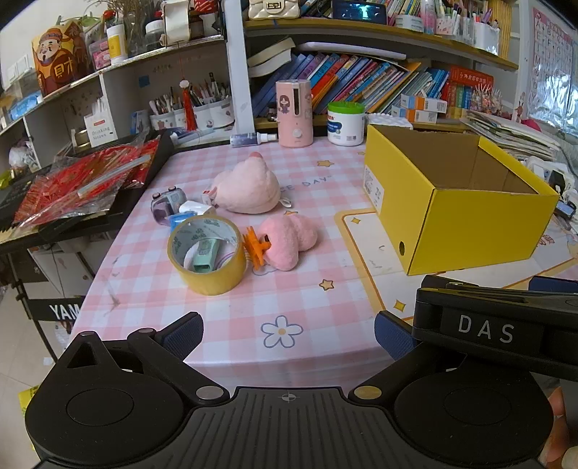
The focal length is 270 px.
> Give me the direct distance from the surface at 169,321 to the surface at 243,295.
8.8 centimetres.
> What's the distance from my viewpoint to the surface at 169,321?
26.9 centimetres.
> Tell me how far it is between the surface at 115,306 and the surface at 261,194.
24.7 centimetres.
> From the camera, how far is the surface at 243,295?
29.4 centimetres.
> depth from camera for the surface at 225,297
29.4 centimetres.
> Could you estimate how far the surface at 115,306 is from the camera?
28.3 centimetres.
